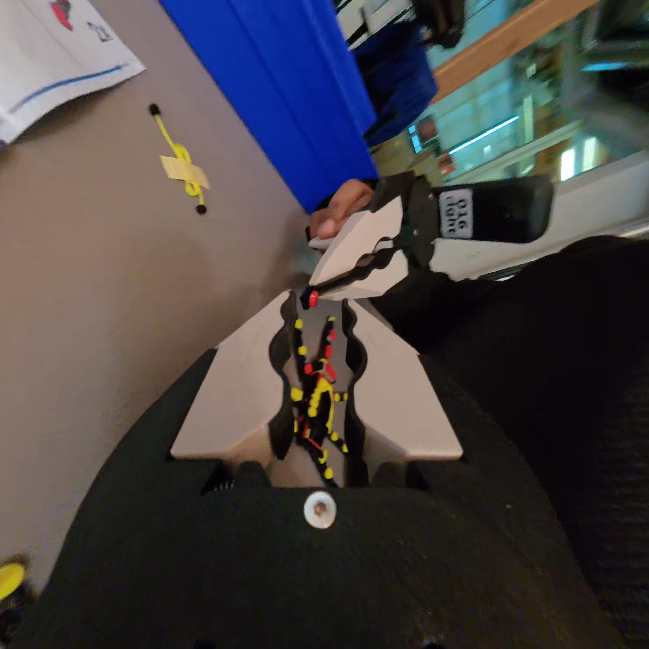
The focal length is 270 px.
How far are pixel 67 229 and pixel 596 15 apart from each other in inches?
175.40

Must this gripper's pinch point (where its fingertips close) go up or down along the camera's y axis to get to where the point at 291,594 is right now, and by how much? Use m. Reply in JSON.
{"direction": "down", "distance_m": 0.055}

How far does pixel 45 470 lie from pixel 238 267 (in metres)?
0.158

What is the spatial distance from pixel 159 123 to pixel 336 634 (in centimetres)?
25.9

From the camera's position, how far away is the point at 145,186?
16.6cm

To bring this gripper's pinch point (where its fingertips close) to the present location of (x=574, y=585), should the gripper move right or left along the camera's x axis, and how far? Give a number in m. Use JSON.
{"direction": "right", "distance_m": 0.041}

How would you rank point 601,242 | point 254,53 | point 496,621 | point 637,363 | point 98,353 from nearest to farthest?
point 496,621 < point 98,353 < point 637,363 < point 254,53 < point 601,242

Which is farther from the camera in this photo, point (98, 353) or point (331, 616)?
point (98, 353)

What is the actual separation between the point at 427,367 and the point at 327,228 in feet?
0.472

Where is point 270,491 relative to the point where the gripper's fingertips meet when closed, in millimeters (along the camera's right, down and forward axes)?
(-10, 47, -100)

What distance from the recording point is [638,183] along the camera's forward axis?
7.468 ft

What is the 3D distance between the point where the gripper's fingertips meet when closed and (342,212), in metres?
0.089

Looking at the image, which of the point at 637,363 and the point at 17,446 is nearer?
the point at 17,446

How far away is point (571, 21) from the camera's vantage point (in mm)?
2735

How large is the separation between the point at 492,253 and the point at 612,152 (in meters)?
1.303

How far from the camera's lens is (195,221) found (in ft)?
0.631

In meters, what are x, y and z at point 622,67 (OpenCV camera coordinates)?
(2.613, -2.255, 2.385)

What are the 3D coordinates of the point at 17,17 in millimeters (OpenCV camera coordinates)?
(-134, -134, 119)

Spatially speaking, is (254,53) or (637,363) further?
(254,53)

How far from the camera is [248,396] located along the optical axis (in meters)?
0.077

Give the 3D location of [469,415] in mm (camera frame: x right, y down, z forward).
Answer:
(39, 24, 73)

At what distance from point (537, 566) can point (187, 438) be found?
0.074 m

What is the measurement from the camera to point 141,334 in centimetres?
14.1

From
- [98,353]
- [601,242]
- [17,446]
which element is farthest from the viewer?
[601,242]

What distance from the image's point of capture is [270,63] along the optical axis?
238mm

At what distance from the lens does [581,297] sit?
10.20 inches

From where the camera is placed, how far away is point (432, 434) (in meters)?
0.068
